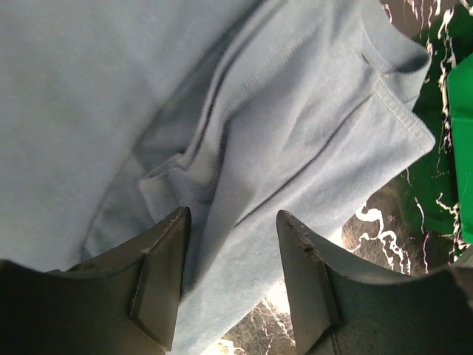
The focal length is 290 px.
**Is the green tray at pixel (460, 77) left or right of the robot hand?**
right

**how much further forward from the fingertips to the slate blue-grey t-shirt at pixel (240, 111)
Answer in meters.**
0.044 meters

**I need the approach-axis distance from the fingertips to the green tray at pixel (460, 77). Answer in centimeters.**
13.5 centimeters

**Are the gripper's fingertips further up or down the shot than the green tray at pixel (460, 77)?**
down

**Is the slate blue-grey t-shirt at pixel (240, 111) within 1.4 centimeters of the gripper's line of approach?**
no

